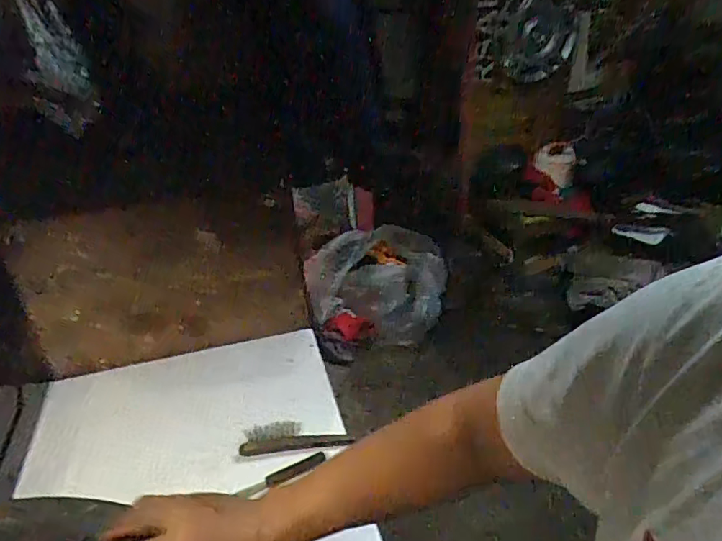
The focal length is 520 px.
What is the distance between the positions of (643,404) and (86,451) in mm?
839

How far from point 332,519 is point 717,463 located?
12.54 inches

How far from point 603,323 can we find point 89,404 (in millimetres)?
863

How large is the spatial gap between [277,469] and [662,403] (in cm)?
71.5

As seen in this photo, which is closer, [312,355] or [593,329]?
[593,329]

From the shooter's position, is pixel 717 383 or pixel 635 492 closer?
pixel 717 383

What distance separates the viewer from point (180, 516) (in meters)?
0.435

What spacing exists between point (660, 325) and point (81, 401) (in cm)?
92.0

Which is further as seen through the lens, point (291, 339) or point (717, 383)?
point (291, 339)

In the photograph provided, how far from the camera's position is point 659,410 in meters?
0.245

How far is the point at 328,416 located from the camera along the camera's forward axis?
3.032 feet

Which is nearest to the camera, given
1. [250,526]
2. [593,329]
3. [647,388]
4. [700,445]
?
[700,445]

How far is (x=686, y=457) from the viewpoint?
0.741ft

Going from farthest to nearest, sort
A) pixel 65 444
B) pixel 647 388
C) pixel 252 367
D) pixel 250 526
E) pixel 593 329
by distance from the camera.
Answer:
pixel 252 367, pixel 65 444, pixel 250 526, pixel 593 329, pixel 647 388

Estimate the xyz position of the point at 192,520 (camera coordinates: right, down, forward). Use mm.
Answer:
(-142, 211, 434)

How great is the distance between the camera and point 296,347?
42.38 inches

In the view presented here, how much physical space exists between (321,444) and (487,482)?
1.598ft

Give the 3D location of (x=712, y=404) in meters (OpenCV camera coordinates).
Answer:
(0.151, 0.058, 0.222)

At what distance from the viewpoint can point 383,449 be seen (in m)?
0.451

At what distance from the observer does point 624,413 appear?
0.269m

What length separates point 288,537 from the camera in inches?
17.26

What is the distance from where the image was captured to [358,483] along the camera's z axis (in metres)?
0.447

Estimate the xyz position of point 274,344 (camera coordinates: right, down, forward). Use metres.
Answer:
(-0.181, 0.156, 1.079)
